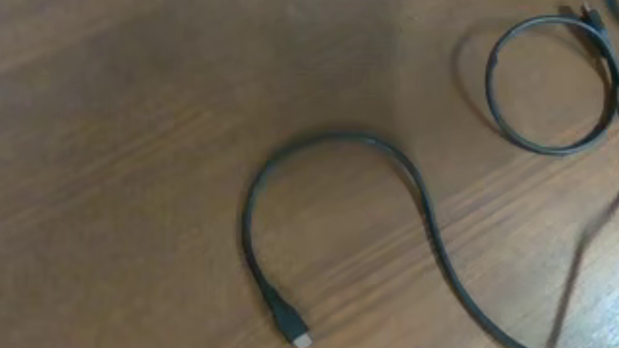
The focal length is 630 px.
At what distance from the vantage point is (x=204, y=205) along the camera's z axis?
44.6 centimetres

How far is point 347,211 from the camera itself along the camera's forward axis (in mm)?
455

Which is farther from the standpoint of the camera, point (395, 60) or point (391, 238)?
point (395, 60)

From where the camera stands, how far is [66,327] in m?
0.411

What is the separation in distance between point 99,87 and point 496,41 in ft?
1.011

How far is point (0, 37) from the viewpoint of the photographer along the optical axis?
46.9 cm

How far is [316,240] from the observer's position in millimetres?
446

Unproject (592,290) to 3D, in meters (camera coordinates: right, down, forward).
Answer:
(0.220, 0.091, 0.456)

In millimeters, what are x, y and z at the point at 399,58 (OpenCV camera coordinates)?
(73, -92, 502)

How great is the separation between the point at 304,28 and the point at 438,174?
0.154 m

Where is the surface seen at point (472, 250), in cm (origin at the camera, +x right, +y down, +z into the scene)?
(12.2, 5.7, 45.6)

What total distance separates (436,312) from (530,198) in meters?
0.122

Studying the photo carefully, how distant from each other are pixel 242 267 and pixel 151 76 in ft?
0.498

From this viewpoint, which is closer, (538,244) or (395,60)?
(538,244)

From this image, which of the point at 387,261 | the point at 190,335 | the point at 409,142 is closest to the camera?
the point at 190,335

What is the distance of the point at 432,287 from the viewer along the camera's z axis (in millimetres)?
444

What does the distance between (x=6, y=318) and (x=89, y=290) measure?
0.154 feet

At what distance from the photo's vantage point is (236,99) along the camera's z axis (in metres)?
0.474

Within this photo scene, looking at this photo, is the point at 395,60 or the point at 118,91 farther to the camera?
the point at 395,60

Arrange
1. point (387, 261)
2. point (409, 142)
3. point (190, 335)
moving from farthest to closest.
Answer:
point (409, 142) > point (387, 261) > point (190, 335)

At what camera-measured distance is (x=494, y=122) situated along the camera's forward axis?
49.4 cm

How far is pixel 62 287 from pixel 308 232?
156 mm

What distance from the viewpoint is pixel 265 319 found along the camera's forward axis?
1.393ft
